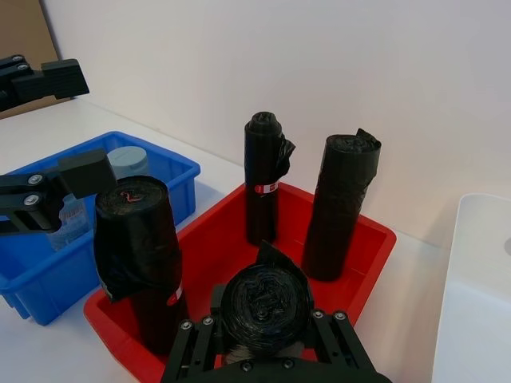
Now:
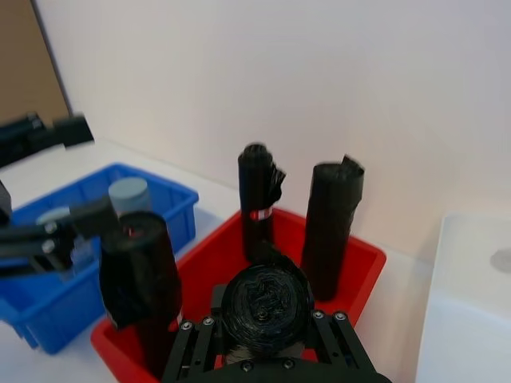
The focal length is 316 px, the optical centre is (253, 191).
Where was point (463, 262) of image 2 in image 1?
[476, 247]
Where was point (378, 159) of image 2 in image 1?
[392, 135]
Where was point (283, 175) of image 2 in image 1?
[292, 147]
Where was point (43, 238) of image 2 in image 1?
[25, 190]
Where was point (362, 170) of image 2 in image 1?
[379, 143]
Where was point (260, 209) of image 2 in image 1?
[266, 183]
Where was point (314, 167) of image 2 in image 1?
[327, 139]
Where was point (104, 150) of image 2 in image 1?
[102, 118]
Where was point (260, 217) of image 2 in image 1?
[265, 191]
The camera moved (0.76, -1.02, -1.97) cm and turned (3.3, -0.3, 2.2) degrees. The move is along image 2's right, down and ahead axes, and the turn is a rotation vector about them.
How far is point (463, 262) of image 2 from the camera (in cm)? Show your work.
Same point in image 1: (476, 247)
Lens distortion: small
Without the rotation = (476, 247) rotated by (-3.3, 0.3, -2.2) degrees = (483, 257)
Shift in x = 483 - 463 = 20 px
Pixels from centre = 483 - 253 = 230 px
Depth = (focal length * move right - pixels from centre * move ahead) / shift = (316 * 0.76 - 230 * (-1.97)) / 20 = (240.16 - (-453.1)) / 20 = 693.26 / 20 = 34.7 cm
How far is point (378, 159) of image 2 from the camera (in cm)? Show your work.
Same point in image 1: (392, 135)
Lens distortion: small
Without the rotation = (392, 135) rotated by (-3.3, 0.3, -2.2) degrees = (391, 148)
Shift in x = 391 - 378 = 13 px
Pixels from centre = 391 - 253 = 138 px
Depth = (focal length * move right - pixels from centre * move ahead) / shift = (316 * 0.76 - 138 * (-1.97)) / 13 = (240.16 - (-271.86)) / 13 = 512.02 / 13 = 39.4 cm
